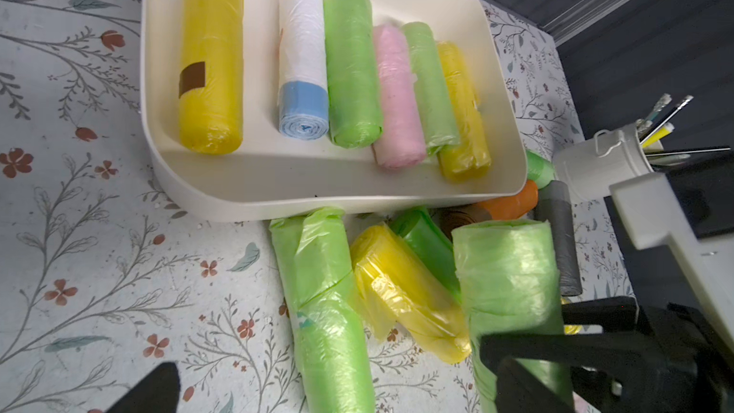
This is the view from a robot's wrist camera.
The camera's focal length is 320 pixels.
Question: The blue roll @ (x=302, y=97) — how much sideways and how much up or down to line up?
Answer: Left by 0.026 m; up by 0.037 m.

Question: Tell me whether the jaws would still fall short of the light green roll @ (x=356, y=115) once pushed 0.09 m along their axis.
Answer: Yes.

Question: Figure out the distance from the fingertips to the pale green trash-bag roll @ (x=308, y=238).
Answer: 0.144 m.

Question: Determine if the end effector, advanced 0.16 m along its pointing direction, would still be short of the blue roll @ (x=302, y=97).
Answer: Yes.

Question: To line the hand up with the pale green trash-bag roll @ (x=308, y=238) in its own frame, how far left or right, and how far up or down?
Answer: Left by 0.019 m; down by 0.045 m.

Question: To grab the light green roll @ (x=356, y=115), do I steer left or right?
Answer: Right.

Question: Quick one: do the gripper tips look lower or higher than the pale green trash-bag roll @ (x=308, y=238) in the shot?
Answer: Lower.

